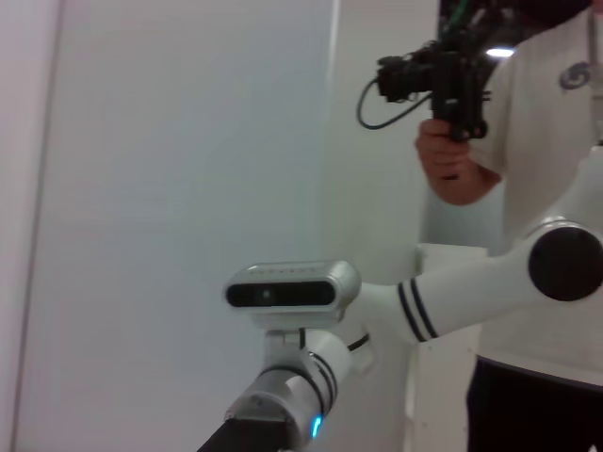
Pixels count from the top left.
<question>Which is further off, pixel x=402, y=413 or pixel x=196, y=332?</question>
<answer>pixel x=402, y=413</answer>
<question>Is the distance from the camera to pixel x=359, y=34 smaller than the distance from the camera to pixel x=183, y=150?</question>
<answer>no</answer>
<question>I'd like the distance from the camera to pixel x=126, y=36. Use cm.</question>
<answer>81.8</answer>
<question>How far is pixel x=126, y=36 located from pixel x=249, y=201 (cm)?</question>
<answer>29.2</answer>
